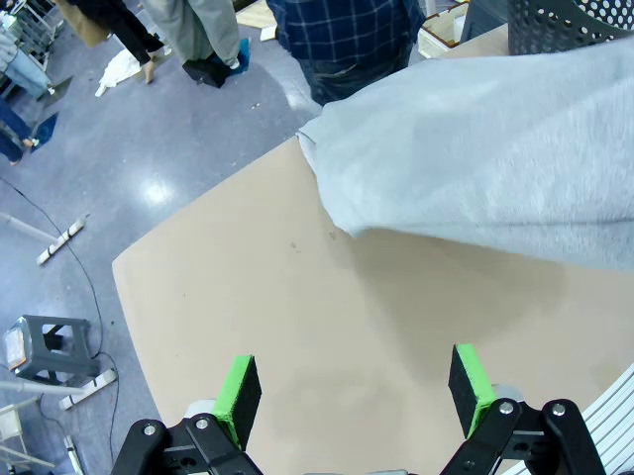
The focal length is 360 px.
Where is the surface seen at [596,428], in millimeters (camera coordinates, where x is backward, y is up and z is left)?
(-315, -246, -367)

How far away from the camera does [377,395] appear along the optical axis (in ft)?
1.36

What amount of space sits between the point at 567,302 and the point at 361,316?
0.922 ft

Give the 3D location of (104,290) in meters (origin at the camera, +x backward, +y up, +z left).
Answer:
(-1.618, -0.254, 1.094)

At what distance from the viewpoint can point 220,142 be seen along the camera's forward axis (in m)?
1.71

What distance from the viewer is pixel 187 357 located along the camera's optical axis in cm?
49.2

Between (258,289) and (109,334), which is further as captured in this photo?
(109,334)

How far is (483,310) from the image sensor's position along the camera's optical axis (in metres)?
0.41

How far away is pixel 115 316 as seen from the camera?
1556 millimetres

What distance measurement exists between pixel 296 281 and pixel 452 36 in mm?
1513

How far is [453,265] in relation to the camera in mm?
442

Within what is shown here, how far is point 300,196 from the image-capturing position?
527 mm

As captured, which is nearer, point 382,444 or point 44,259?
point 382,444

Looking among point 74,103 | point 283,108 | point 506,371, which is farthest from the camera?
point 74,103

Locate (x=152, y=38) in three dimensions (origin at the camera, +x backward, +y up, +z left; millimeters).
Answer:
(-1958, 1367, 1103)

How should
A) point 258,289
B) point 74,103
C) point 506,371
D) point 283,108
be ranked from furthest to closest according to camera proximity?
point 74,103, point 283,108, point 258,289, point 506,371

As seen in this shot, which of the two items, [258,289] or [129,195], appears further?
[129,195]

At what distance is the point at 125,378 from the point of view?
144.5 cm

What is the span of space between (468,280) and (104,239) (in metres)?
1.86

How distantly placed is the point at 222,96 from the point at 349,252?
1666mm

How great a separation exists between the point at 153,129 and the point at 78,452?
1.90 m

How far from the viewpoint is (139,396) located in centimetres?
140.2

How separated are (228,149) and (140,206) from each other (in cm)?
56.0
